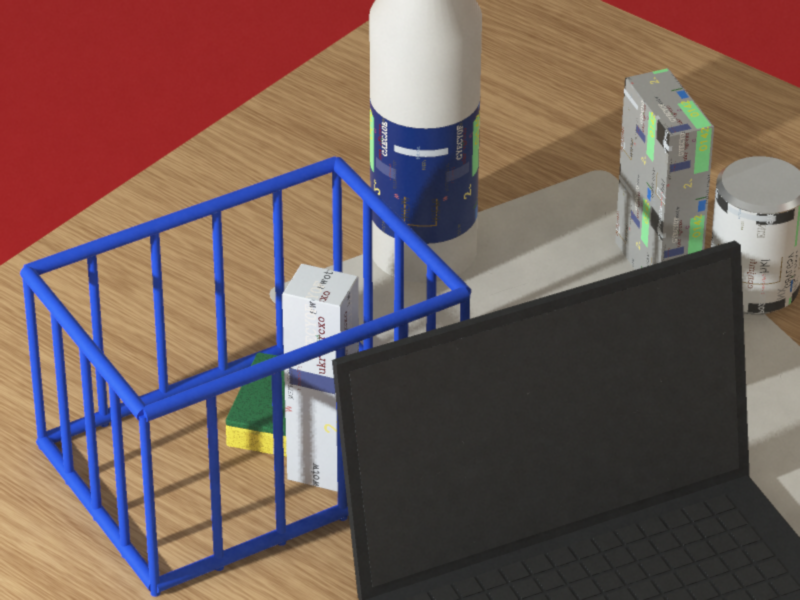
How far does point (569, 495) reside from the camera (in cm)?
226.6

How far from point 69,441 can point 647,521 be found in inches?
17.11

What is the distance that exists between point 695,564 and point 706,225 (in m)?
0.425

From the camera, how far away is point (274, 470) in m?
2.244

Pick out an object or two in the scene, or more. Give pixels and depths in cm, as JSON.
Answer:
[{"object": "can", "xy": [761, 228], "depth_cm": 244.0}]

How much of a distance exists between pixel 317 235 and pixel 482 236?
0.452 ft

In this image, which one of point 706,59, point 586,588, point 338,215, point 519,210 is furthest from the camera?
point 706,59

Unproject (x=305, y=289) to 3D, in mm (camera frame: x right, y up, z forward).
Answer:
(-68, 8, 2234)

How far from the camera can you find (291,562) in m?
2.274

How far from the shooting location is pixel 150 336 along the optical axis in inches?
97.53

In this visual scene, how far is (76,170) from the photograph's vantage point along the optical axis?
161.75 inches

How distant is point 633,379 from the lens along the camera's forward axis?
7.376 feet

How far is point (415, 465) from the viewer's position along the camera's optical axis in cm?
219.7

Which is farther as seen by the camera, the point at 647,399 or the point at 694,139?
the point at 694,139

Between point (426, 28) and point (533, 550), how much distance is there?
0.417 meters

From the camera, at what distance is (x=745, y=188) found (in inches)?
96.41

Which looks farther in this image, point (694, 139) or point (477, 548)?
point (694, 139)

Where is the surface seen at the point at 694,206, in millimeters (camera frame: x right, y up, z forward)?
(234, 74, 2461)
